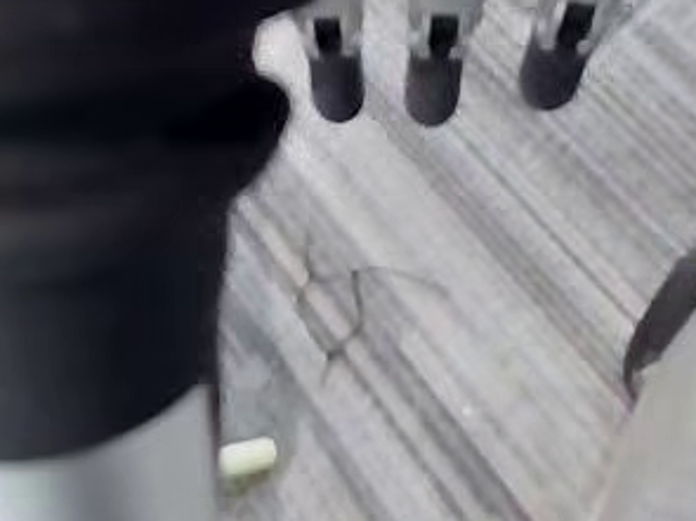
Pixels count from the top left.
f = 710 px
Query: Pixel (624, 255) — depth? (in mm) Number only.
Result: 452
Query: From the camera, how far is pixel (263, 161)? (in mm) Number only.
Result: 65
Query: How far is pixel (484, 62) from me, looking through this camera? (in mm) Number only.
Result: 491
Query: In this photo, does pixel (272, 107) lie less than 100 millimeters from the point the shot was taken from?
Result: yep
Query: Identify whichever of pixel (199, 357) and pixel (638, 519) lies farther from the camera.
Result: pixel (638, 519)
